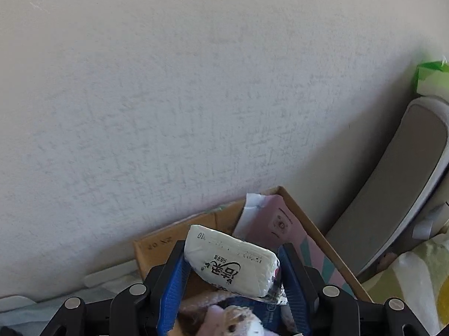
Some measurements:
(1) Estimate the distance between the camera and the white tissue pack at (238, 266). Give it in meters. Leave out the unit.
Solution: 0.100
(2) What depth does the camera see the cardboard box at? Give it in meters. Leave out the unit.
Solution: 0.234
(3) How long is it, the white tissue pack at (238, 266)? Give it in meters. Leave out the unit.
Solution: 0.048
